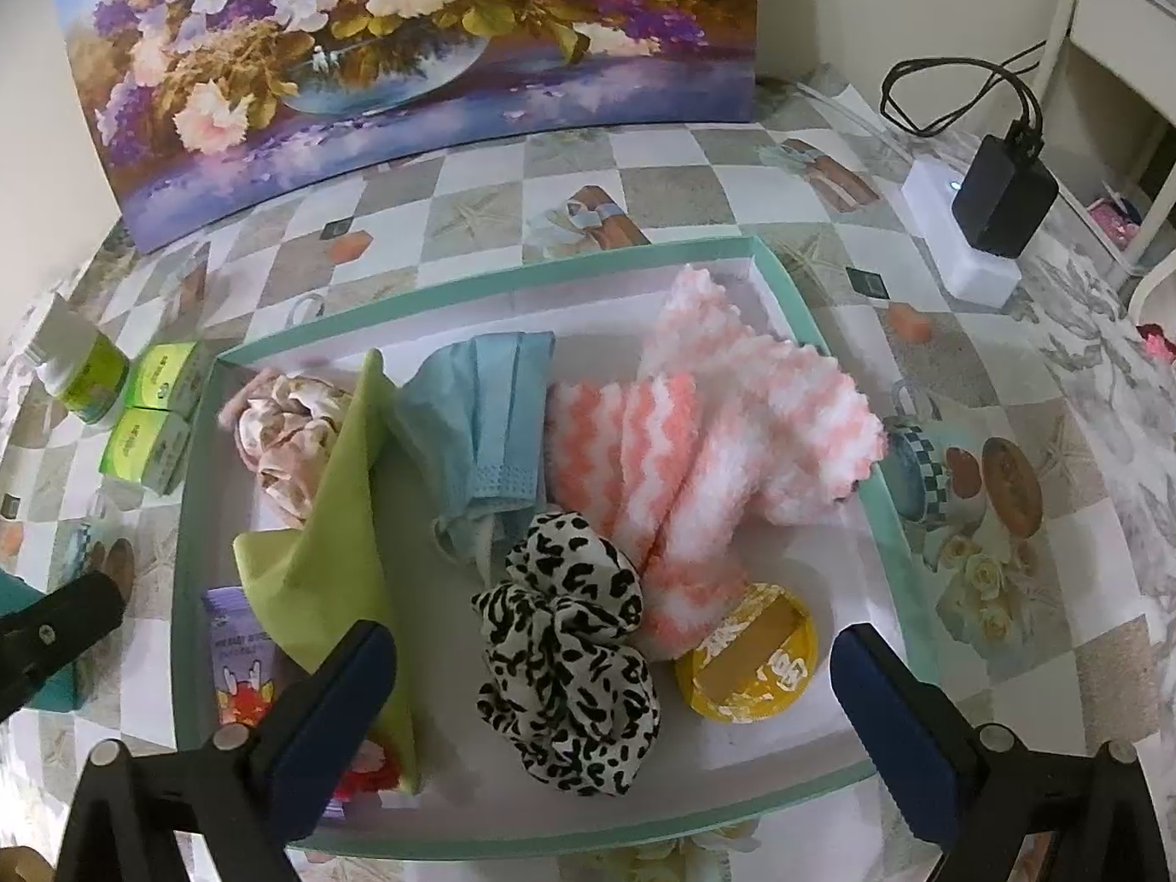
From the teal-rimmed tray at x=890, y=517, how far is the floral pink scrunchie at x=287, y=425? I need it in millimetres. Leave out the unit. 254
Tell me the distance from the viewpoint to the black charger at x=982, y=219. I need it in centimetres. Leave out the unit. 22.0
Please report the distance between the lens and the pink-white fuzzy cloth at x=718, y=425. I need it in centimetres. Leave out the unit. 16.5
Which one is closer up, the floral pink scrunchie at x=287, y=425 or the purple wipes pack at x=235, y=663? purple wipes pack
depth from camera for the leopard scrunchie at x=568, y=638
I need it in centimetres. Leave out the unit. 13.5
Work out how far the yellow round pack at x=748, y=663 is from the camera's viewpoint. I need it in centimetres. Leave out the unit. 16.2
